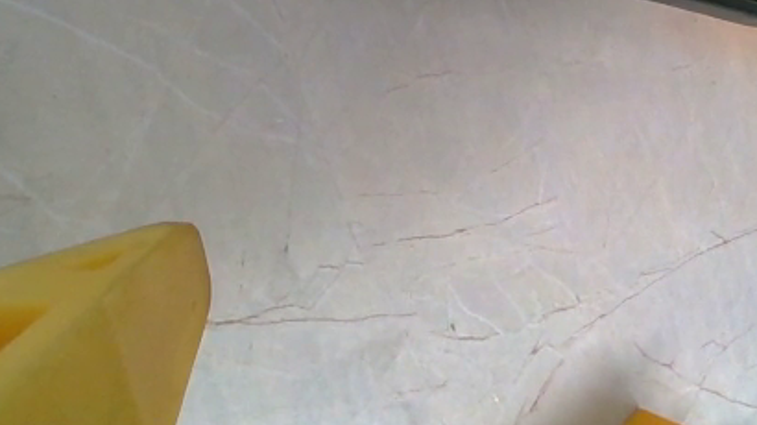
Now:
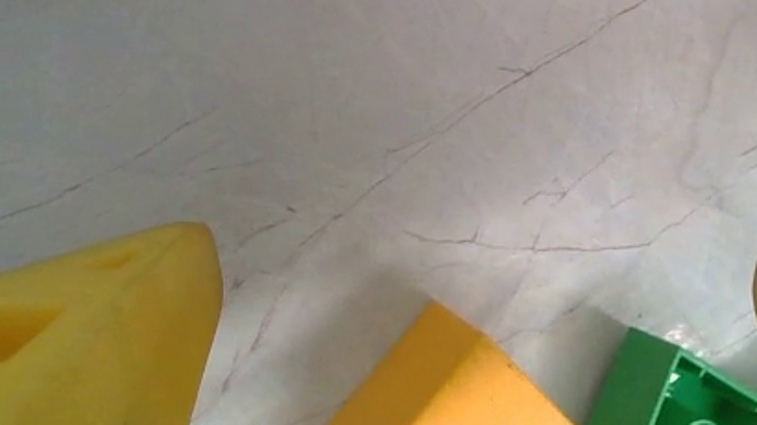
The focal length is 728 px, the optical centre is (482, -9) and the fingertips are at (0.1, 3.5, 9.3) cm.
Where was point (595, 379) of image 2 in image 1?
out of view
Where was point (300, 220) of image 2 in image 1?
[581, 310]
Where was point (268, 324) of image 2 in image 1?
[544, 392]
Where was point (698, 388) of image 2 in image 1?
out of view
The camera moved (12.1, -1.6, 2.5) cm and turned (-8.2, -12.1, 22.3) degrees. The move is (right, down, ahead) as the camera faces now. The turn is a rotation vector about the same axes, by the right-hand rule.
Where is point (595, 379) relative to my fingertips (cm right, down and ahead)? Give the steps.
In image 1: out of view, so can't triangulate
Estimated depth ≈ 16.4 cm
Right of the camera = (x - centre x) × depth / focal length = (595 - 482) × 16.4 / 728 = 2.5 cm
Down from the camera = (y - centre y) × depth / focal length = (379 - (-9)) × 16.4 / 728 = 8.7 cm
From the fingertips = (right, down, depth) - fingertips = (2.5, 8.7, 16.4) - (0.1, 3.5, 9.3) = (2.4, 5.2, 7.1) cm
Is that point where the fingertips would close? no
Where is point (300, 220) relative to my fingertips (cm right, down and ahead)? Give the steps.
In image 1: (581, 310)
Lens distortion: small
Corrected for the turn = (581, 310) rotated by (8.2, 12.1, -22.3) degrees = (831, 120)
Disparity in x = 831 - 300 = 531 px
Pixels from centre = 831 - 482 = 349 px
Depth = (focal length × move right - pixels from centre × move ahead) / disparity = (728 × 12.1 - 349 × 2.5) / 531 = (8808.8 - 872.5) / 531 = 7936.3 / 531 = 14.9 cm
Right of the camera = (x - centre x) × depth / focal length = (300 - 482) × 14.9 / 728 = -3.7 cm
Down from the camera = (y - centre y) × depth / focal length = (220 - (-9)) × 14.9 / 728 = 4.7 cm
From the fingertips = (right, down, depth) - fingertips = (-3.7, 4.7, 14.9) - (0.1, 3.5, 9.3) = (-3.8, 1.2, 5.6) cm
Is that point where the fingertips would close? no
